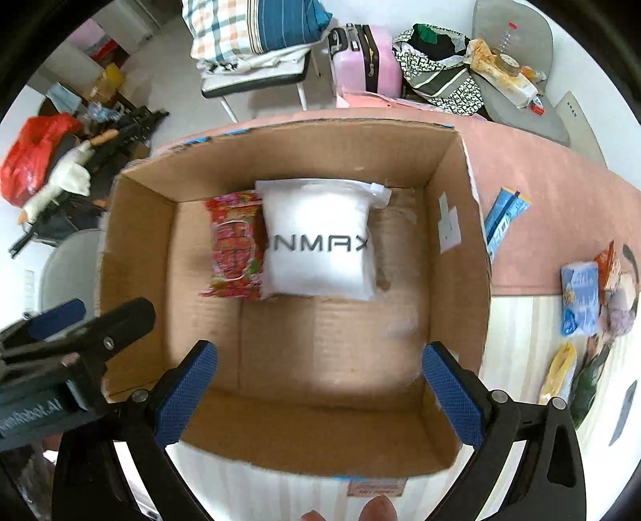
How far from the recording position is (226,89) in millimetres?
697

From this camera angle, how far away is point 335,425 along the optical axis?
7.76 inches

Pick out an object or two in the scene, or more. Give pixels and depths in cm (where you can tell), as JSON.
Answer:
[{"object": "long blue wrapper", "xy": [502, 223], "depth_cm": 20.9}, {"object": "table", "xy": [561, 188]}, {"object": "yellow packet", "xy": [559, 370]}, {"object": "light blue packet", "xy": [580, 296]}]

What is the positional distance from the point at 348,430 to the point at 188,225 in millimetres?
293

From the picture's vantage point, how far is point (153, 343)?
25.5 cm

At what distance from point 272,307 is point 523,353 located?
30.7cm

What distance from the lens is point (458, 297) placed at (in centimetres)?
16.7

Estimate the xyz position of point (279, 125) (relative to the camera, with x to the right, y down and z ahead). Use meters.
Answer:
(-0.029, -0.112, 0.164)

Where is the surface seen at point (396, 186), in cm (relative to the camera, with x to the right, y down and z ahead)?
(8.3, -9.1, 24.3)

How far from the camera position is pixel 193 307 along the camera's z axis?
10.67 inches

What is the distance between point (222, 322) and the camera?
0.865ft

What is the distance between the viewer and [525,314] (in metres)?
0.216

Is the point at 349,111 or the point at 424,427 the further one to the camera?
the point at 349,111

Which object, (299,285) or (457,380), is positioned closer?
(457,380)

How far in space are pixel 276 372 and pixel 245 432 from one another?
0.081 m

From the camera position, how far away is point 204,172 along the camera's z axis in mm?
221

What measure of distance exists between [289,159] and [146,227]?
19.4 centimetres

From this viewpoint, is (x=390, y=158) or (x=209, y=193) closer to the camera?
(x=390, y=158)
